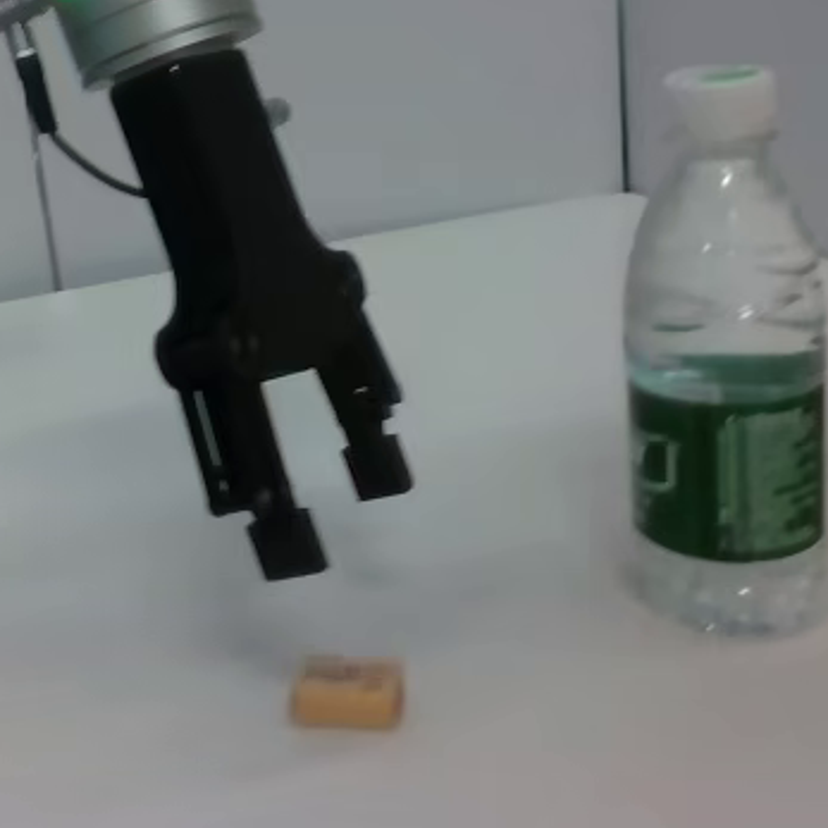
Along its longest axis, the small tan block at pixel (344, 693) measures 3cm.
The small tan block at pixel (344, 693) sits 43cm from the camera.
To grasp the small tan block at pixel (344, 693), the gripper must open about 2cm.
